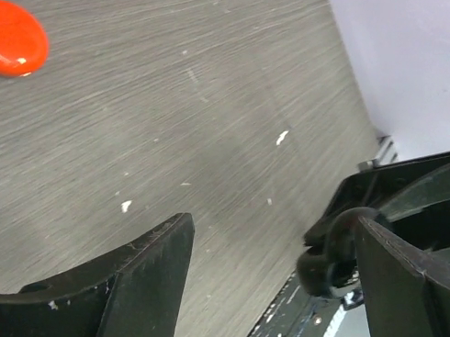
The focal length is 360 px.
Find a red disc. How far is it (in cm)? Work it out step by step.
Pixel: (15, 39)
Endpoints: (16, 5), (16, 75)
Size in the image = 75 - 5 = 70 px
True size ≈ 4.7 cm
Distance from the camera = focal length · true size / size in the image = 360 · 4.7 / 70 = 24.2 cm
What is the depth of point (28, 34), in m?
0.241
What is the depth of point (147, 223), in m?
0.314
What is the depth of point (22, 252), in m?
0.240
